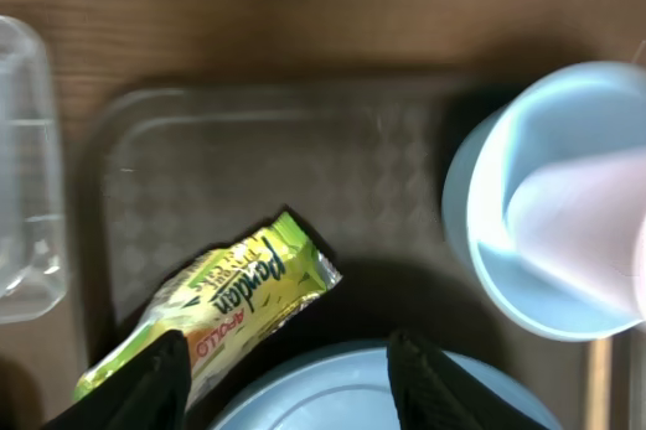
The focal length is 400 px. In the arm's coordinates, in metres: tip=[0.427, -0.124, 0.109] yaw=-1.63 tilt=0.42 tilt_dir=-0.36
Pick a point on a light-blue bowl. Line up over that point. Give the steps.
Light-blue bowl: at (600, 108)
Going straight down, the gripper lands at: (255, 265)
Offset right in the image ≈ 0.161 m
Offset up in the image ≈ 0.078 m
Image right, in the arm's axes = (cos(yaw), sin(yaw)) = (cos(-1.63), sin(-1.63)) = (-0.059, -0.998)
Image up, in the arm's axes = (-sin(yaw), cos(yaw)) = (0.998, -0.059)
Move = offset right * image right + offset up * image up = 0.161 * (-0.059, -0.998) + 0.078 * (0.998, -0.059) = (0.068, -0.165) m
New position = tip + move = (0.427, -0.124) + (0.068, -0.165) = (0.495, -0.289) m
Distance to move = sqrt(0.068^2 + (-0.165)^2) = 0.178 m
Lined up before moving (within 0.02 m)? 0.178 >= 0.02, so no
